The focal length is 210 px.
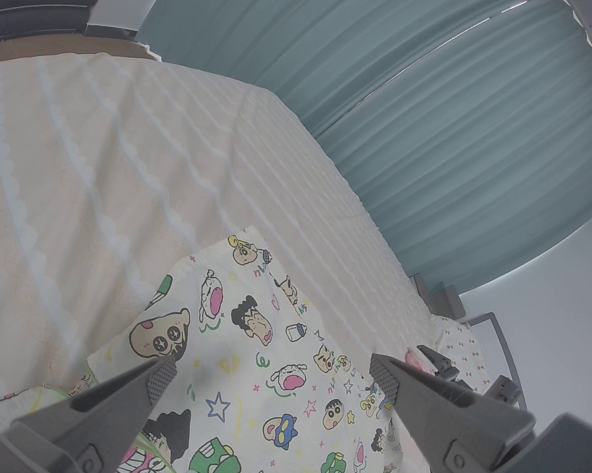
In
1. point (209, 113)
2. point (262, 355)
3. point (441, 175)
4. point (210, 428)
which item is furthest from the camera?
point (441, 175)

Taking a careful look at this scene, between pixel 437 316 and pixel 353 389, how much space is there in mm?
1220

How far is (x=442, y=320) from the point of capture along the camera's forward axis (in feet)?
3.716

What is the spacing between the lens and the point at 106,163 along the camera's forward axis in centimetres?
16.9

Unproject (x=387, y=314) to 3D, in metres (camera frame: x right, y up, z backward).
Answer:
(0.290, -0.237, -0.611)

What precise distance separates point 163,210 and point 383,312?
0.610 m

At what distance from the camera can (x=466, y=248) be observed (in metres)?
1.314

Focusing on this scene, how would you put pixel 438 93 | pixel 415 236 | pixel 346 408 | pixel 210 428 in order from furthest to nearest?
pixel 415 236 > pixel 438 93 > pixel 346 408 > pixel 210 428

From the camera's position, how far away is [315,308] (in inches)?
12.53

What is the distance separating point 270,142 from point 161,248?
468 millimetres

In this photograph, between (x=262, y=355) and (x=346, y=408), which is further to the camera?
(x=346, y=408)

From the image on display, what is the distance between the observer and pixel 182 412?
0.111 metres

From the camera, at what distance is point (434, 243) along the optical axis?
1.372 m

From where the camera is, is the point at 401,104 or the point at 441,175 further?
the point at 441,175

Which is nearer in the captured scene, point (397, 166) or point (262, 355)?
point (262, 355)

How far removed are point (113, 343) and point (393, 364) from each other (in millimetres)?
160

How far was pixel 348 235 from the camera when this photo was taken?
66.5 centimetres

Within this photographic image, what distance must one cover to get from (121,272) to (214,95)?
1.681 feet

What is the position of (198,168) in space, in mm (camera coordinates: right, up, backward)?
(-139, 101, -282)

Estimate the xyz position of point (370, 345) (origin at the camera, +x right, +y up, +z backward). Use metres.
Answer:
(0.171, -0.239, -0.426)

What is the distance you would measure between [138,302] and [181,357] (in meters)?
0.059

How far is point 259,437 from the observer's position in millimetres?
150

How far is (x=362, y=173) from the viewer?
1279 millimetres
